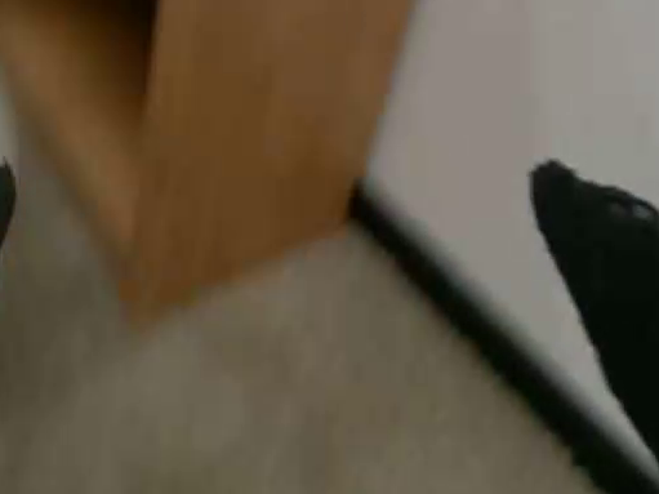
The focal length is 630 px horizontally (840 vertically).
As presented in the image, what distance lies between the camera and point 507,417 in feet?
2.301

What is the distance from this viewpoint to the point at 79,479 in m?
0.482

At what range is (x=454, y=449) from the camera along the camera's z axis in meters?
0.649

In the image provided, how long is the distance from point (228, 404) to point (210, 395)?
0.018 metres

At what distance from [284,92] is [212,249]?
0.140 metres

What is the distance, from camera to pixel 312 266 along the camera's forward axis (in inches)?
29.37

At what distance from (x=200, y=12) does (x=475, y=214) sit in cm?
34.8

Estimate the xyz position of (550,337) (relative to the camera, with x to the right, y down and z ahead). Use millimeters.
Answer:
(211, 65, 671)

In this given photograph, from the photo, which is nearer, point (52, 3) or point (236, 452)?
point (236, 452)

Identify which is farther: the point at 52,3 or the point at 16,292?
the point at 52,3

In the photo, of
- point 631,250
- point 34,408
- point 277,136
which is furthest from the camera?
point 277,136

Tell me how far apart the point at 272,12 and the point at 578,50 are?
0.904ft

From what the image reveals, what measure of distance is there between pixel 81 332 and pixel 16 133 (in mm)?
242

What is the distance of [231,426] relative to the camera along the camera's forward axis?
0.568 meters

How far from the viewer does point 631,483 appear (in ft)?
2.112

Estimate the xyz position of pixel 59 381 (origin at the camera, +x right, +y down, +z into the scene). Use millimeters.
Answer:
(-233, 88, 525)

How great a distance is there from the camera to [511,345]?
697 mm

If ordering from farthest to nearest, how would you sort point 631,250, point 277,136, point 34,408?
point 277,136, point 34,408, point 631,250

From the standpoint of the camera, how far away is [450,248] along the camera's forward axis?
0.725 metres

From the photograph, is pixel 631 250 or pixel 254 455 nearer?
pixel 631 250

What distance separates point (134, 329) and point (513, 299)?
1.256 ft

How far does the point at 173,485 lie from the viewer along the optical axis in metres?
0.511

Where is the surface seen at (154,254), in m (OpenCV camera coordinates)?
(-0.164, 0.006, 0.574)
